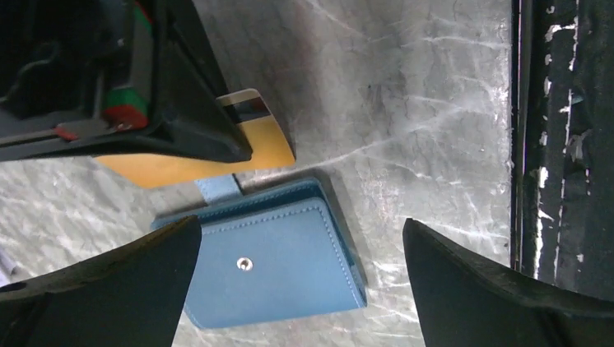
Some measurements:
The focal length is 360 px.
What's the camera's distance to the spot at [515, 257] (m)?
0.175 m
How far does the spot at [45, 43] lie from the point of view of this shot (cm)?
6.9 cm
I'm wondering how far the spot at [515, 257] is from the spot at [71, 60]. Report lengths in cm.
19.6 cm
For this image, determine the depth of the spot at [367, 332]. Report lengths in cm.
21.8 cm
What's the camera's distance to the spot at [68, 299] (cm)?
7.0 cm
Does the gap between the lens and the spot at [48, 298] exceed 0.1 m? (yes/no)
no
